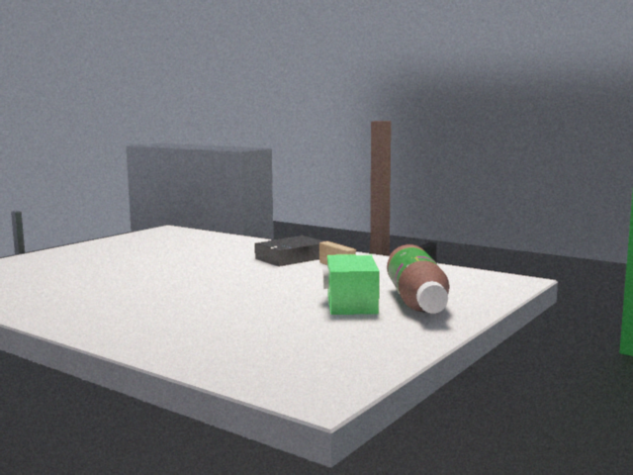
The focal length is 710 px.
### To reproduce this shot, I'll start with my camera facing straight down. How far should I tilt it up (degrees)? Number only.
79

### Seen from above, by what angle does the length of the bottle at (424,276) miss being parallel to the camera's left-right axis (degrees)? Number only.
87

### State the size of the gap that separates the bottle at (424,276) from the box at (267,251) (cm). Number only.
17.4

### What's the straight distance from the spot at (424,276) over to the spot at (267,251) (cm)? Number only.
31.3

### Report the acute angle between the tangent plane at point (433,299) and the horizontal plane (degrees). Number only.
90

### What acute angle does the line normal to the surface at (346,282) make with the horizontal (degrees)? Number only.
0

